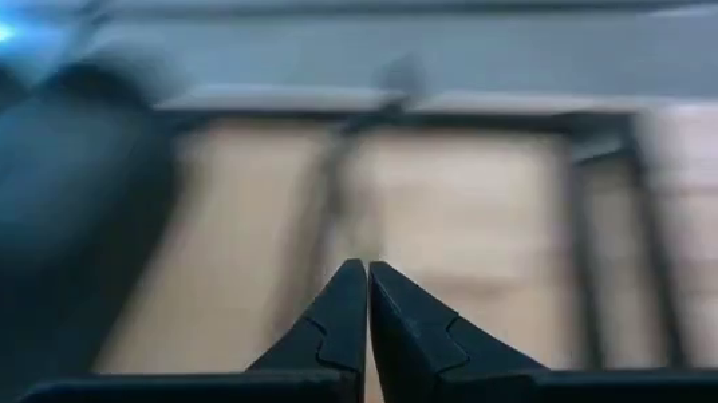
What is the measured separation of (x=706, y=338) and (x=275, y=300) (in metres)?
0.33

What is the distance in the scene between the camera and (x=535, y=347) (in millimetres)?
339

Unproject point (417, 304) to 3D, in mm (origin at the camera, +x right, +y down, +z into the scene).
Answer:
(11, 19, 81)

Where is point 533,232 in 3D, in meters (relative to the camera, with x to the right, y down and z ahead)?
(0.150, 0.027, 0.382)

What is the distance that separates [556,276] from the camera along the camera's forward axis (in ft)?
1.19

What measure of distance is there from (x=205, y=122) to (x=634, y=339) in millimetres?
433

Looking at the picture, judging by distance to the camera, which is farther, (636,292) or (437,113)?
(437,113)

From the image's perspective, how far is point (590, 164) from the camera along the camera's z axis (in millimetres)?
410

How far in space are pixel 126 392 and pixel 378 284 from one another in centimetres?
6.2

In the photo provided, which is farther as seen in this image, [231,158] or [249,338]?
[231,158]

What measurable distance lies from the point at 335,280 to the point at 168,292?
0.33 meters

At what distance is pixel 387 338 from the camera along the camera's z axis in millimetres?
85

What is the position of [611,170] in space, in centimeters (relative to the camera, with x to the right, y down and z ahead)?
(22.8, -2.8, 40.6)

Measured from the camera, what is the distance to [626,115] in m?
0.43

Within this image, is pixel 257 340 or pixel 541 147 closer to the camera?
pixel 257 340

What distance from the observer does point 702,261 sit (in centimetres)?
36.4

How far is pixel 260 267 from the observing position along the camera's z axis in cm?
37.7

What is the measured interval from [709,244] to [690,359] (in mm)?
101

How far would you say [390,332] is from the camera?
0.08m

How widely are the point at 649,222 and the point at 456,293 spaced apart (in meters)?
0.18

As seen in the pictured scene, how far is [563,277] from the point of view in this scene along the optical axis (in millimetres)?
363
